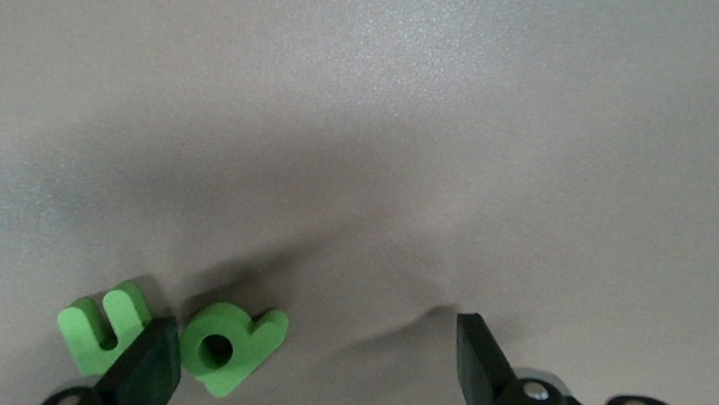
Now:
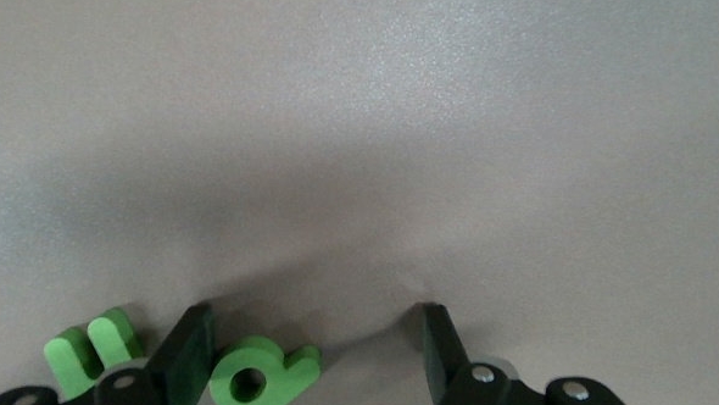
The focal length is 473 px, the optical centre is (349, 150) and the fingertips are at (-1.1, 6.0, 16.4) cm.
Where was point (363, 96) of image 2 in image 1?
[356, 75]
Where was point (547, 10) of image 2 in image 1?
out of view
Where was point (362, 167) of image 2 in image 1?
[358, 147]
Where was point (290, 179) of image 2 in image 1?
[285, 160]
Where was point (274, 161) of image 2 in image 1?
[267, 143]
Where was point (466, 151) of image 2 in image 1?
[465, 126]
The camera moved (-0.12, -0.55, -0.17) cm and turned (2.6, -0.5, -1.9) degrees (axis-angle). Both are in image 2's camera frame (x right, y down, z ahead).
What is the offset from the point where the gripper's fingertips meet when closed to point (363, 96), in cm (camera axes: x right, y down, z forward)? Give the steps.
Same point in image 1: (356, 75)
Lens distortion: small
With the camera's turn undone = (356, 75) rotated by (-2.6, 0.5, 1.9) degrees = (362, 97)
Parallax in x = 362 − 363 = -1 px, too small to triangulate
Estimated depth ≈ 14.8 cm
Right of the camera = (x − centre x) × depth / focal length = (363 − 349) × 14.8 / 473 = 0.4 cm
Down from the camera = (y − centre y) × depth / focal length = (96 − 150) × 14.8 / 473 = -1.7 cm
Offset = (right, down, depth) − fingertips = (0.4, -1.7, 14.8) − (-1.1, 6.0, 16.4) = (1.5, -7.7, -1.6) cm
Would closing now pinch that exact spot? no
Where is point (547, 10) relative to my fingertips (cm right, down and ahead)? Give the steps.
Same point in image 1: out of view, so can't triangulate
Estimated depth ≈ 14.8 cm
Right of the camera = (x − centre x) × depth / focal length = (547 − 349) × 14.8 / 473 = 6.2 cm
Down from the camera = (y − centre y) × depth / focal length = (10 − 150) × 14.8 / 473 = -4.4 cm
Offset = (right, down, depth) − fingertips = (6.2, -4.4, 14.8) − (-1.1, 6.0, 16.4) = (7.3, -10.4, -1.6) cm
Would closing now pinch that exact spot? no
